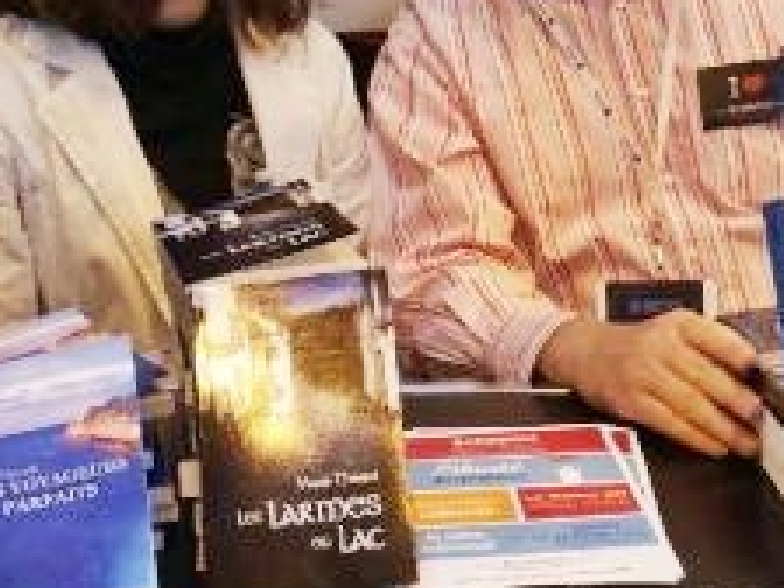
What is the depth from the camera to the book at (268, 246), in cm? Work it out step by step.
Opposite edges: (165, 274), (352, 220)
True size across the view ≈ 14.6 cm
Apparent size = √((352 − 165)² + (274 − 220)²) = 195 px
Focal length ≈ 1500 px
Depth = focal length × true size ÷ apparent size = 1500 × 14.6 ÷ 195 = 112.3 cm
